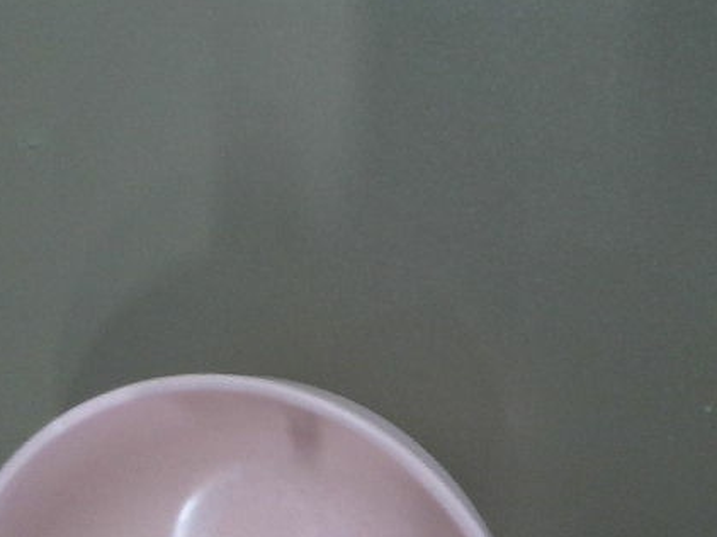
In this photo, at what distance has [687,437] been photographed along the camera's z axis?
0.199 m

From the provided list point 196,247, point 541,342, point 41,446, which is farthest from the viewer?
point 196,247

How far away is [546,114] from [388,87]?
43 millimetres

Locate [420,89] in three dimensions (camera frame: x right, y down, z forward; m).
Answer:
(0.017, -0.048, 0.209)

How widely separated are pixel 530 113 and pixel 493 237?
1.34 inches

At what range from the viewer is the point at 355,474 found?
203 mm

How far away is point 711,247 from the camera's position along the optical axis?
19.5 cm

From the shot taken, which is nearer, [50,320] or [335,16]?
[335,16]

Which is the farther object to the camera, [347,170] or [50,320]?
[50,320]

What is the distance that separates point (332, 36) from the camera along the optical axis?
21.4 centimetres

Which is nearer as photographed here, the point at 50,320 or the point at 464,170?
the point at 464,170

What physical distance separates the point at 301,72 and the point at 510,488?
12.6 centimetres

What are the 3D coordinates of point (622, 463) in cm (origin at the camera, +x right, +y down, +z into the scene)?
(6.9, 5.1, 20.3)

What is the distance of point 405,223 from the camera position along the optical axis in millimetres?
212

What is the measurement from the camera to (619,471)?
0.204 metres

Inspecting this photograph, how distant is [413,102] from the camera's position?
210mm

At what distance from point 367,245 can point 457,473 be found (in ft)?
0.216

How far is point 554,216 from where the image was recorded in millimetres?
203

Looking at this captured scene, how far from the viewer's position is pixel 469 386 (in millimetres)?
211

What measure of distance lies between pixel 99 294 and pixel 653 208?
15.7 cm

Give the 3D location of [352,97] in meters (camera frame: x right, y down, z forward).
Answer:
(-0.002, -0.047, 0.213)

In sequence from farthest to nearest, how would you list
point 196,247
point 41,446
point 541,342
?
point 196,247 > point 541,342 > point 41,446

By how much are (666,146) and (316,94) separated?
94mm
